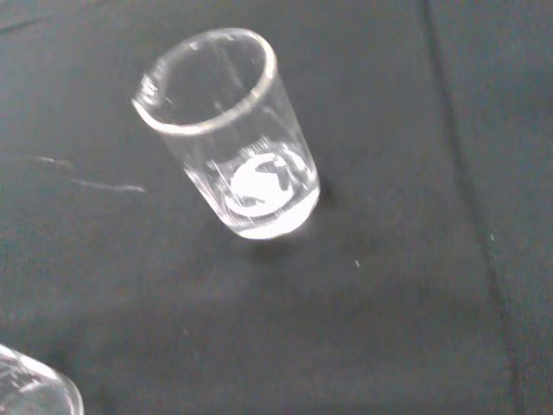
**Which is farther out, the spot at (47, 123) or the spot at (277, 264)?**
The spot at (47, 123) sits farther back.

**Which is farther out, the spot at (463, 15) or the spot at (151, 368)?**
The spot at (463, 15) sits farther back.

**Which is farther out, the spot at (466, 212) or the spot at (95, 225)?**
The spot at (95, 225) sits farther back.

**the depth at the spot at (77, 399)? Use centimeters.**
27.5 centimeters.

